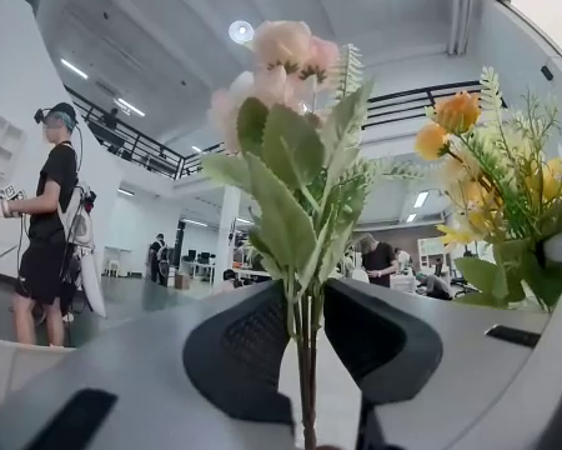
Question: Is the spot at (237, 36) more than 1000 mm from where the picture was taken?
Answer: yes

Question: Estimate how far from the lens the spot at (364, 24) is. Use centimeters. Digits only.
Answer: 244.3

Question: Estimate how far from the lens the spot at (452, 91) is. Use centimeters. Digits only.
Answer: 188.3

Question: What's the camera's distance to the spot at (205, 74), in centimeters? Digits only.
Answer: 425.1

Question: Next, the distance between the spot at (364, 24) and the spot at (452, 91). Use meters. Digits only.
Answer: 2.567

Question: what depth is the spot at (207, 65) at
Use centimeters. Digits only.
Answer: 398.4

